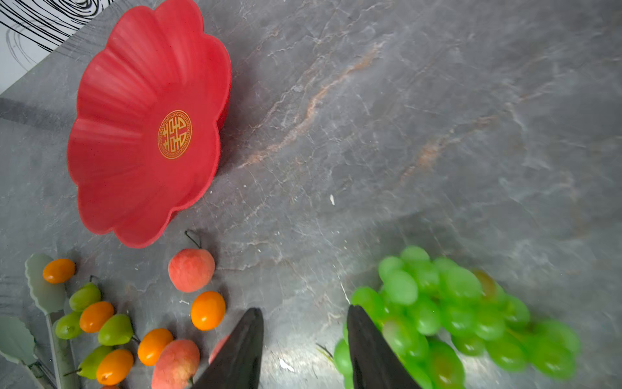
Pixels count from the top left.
For someone facing the lens head-on, which arm, left or right, could reach the gold emblem without crossing their body?
[A] right [B] left
Answer: A
Say someone nudges the red scalloped fruit bowl near (143,147) straight away from the middle of the picture. Would it slide left or right?
[A] right [B] left
Answer: B
Relative to the gripper in the camera image, which side does the gold emblem occupy, left or right?
[A] right [B] left
Answer: B
